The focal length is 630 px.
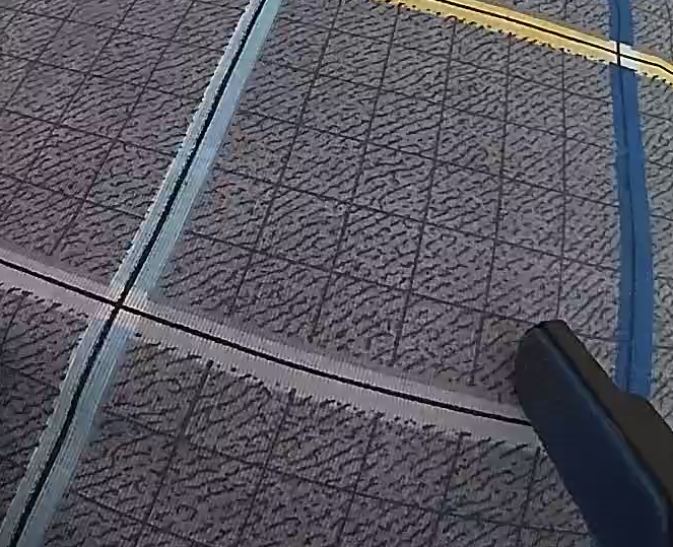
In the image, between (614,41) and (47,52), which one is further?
(614,41)

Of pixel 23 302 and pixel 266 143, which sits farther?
pixel 266 143

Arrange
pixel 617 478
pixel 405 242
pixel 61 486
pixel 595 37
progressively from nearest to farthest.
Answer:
pixel 617 478 → pixel 61 486 → pixel 405 242 → pixel 595 37

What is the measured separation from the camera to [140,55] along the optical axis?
0.146 m

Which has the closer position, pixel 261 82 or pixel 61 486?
pixel 61 486

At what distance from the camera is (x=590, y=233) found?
0.137m

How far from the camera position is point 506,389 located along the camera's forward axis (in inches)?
4.72

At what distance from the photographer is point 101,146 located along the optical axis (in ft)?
0.437

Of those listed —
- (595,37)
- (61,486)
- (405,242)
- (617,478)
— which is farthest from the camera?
(595,37)

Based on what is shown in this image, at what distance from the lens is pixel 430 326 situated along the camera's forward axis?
4.89 inches

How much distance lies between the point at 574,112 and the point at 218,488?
0.406ft

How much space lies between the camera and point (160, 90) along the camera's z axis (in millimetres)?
142

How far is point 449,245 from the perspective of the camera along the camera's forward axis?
0.132 meters

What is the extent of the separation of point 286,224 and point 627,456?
0.082 metres

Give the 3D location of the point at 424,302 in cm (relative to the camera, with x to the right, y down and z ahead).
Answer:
(1.8, 0.6, 12.6)

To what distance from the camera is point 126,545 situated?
10.0 cm

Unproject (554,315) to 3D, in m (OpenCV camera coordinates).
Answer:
(0.046, 0.010, 0.128)

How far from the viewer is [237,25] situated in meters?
0.154

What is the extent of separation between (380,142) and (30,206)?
81mm

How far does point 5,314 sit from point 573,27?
0.553 ft

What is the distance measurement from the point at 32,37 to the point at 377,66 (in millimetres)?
94

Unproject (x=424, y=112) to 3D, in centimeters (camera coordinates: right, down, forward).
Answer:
(2.2, -3.8, 14.7)

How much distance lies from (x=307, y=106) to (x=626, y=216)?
8.3cm
